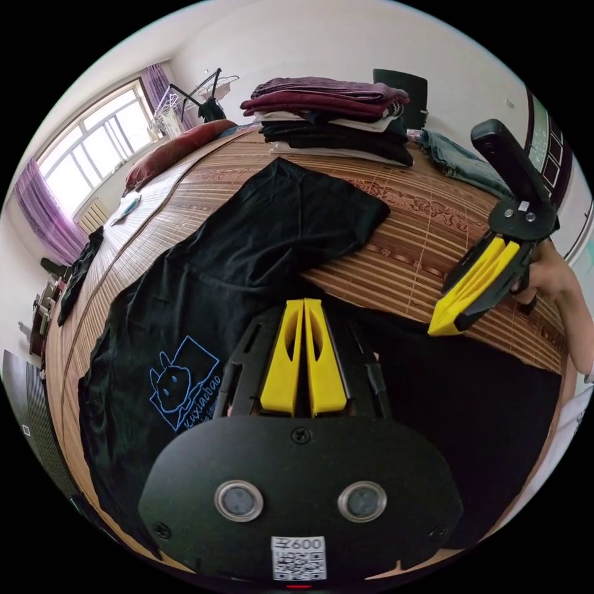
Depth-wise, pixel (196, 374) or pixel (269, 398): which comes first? pixel (269, 398)
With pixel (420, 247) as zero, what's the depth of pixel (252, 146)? ~19.4 cm
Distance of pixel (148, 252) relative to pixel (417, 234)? ~48.0 cm
